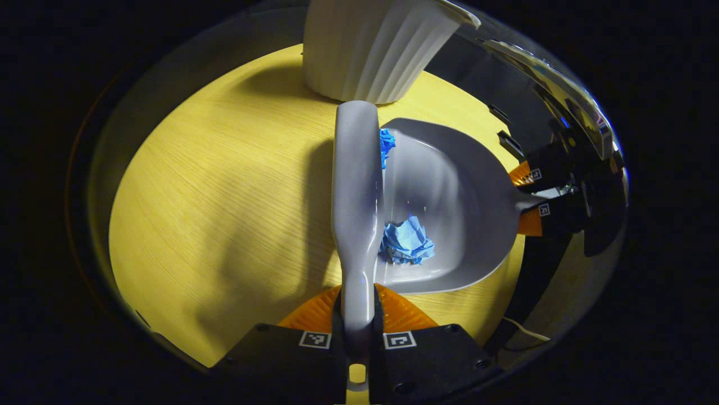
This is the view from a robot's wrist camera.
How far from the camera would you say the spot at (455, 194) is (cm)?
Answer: I'd say 20.8 cm.
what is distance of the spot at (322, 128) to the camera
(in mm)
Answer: The depth is 202 mm.
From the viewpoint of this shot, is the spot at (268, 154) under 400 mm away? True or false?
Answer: true
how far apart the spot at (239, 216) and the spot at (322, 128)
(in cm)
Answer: Roughly 15.0 cm in a straight line.
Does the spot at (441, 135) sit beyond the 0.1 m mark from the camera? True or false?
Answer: true
